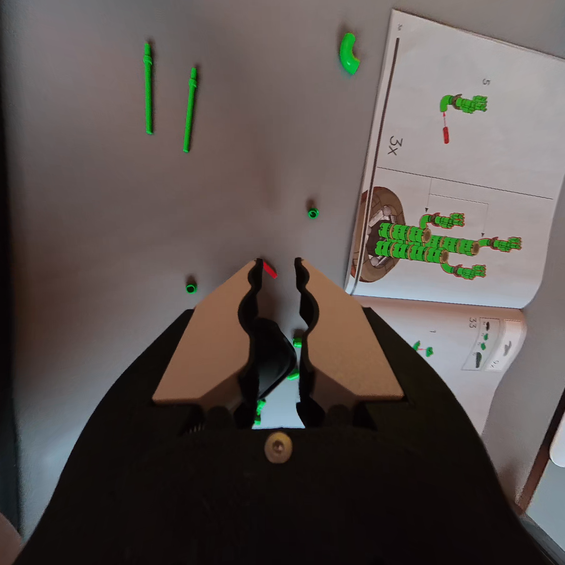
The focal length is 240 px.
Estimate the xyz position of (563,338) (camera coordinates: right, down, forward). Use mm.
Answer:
(281, 56, 237)

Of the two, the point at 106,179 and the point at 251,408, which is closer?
the point at 106,179

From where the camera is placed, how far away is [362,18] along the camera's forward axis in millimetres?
157

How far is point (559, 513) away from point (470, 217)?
400mm

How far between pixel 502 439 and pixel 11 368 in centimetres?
44.9

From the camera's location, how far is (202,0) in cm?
14.3

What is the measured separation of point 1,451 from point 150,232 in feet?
0.624

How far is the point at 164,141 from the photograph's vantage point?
0.155 metres

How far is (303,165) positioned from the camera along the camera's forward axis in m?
0.170

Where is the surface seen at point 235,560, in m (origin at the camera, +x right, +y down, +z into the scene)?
(-0.007, 0.044, 0.037)

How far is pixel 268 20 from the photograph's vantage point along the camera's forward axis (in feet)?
0.490

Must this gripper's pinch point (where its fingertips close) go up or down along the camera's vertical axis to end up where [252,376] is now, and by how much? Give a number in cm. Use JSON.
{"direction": "down", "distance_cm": 4.3}

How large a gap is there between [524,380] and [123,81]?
0.421 meters

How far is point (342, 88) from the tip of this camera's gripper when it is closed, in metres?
0.129

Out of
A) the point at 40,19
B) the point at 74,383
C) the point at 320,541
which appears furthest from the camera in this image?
the point at 74,383

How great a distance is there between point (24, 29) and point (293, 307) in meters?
0.232

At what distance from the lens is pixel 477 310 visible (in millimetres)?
212

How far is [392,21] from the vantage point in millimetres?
159

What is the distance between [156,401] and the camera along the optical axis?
63 mm

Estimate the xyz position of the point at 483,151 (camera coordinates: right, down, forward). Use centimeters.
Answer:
(15.8, -10.3, 18.6)

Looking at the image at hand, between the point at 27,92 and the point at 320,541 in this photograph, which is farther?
the point at 27,92

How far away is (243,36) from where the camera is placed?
150mm

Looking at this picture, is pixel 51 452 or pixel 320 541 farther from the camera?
pixel 51 452

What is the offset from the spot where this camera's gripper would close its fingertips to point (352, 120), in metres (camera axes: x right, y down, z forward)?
(0.052, -0.103, 0.016)

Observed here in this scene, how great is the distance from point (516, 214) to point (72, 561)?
0.299 meters

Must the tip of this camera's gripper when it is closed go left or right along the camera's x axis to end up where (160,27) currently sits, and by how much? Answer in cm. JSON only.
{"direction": "left", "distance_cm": 7.2}

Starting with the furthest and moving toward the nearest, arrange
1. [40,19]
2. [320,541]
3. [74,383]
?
[74,383], [40,19], [320,541]
